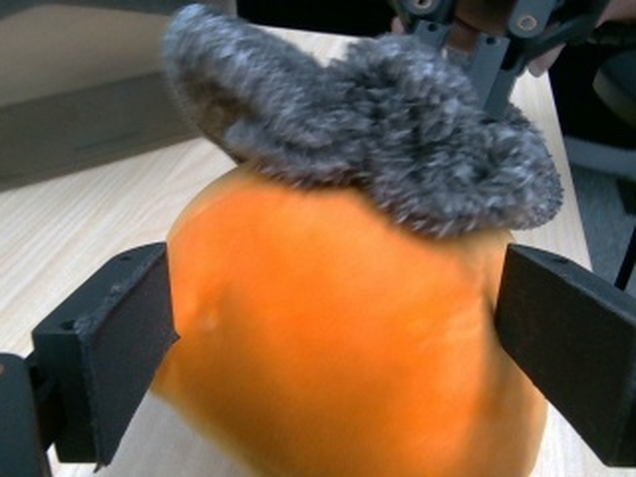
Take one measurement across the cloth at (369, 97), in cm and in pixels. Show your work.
Actual span ≈ 4.0 cm
Edge pixels: (337, 185), (394, 34)
Span in the image = √((394 − 337)² + (185 − 34)²) = 161 px
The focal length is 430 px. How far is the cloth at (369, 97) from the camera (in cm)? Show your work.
Distance from the camera = focal length × actual span / span in the image = 430 × 4.0 / 161 = 10.7 cm
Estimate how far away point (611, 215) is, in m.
1.224
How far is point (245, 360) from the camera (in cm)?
10.7
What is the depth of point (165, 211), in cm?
27.0
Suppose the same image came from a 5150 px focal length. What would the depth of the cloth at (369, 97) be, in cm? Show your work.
Distance from the camera = focal length × actual span / span in the image = 5150 × 4.0 / 161 = 128.0 cm
